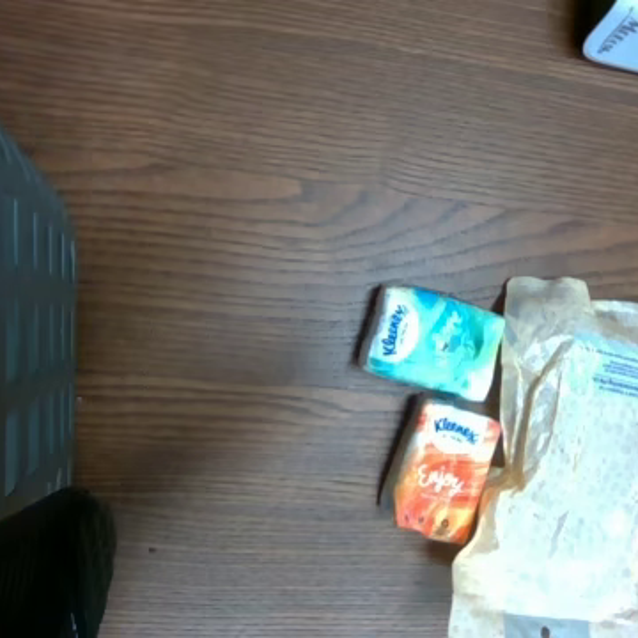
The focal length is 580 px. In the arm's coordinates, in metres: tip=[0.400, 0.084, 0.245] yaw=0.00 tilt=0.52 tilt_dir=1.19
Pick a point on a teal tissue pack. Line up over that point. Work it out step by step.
Teal tissue pack: at (433, 339)
Where the gripper would land: (289, 385)
Offset right in the picture: about 0.079 m
Offset up in the picture: about 0.028 m
Picture right, in the arm's axes = (cos(yaw), sin(yaw)) = (cos(0.00), sin(0.00)) = (1.000, 0.000)
Picture up, in the arm's axes = (-sin(yaw), cos(yaw)) = (0.000, 1.000)
Move = offset right * picture right + offset up * picture up = 0.079 * (1.000, 0.000) + 0.028 * (0.000, 1.000) = (0.079, 0.028) m
New position = tip + move = (0.400, 0.084) + (0.079, 0.028) = (0.479, 0.112) m
Distance to move = sqrt(0.079^2 + 0.028^2) = 0.084 m
Already lined up (within 0.02 m)? 0.084 >= 0.02, so no
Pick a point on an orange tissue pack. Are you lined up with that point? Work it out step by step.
Orange tissue pack: at (440, 466)
Where the gripper would land: (289, 385)
Offset right in the picture: about 0.085 m
Offset up in the picture: about -0.045 m
Picture right, in the arm's axes = (cos(yaw), sin(yaw)) = (cos(0.00), sin(0.00)) = (1.000, 0.000)
Picture up, in the arm's axes = (-sin(yaw), cos(yaw)) = (0.000, 1.000)
Move = offset right * picture right + offset up * picture up = 0.085 * (1.000, 0.000) + (-0.045) * (0.000, 1.000) = (0.085, -0.045) m
New position = tip + move = (0.400, 0.084) + (0.085, -0.045) = (0.485, 0.039) m
Distance to move = sqrt(0.085^2 + (-0.045)^2) = 0.096 m
Lined up (within 0.02 m)? 0.096 >= 0.02, so no
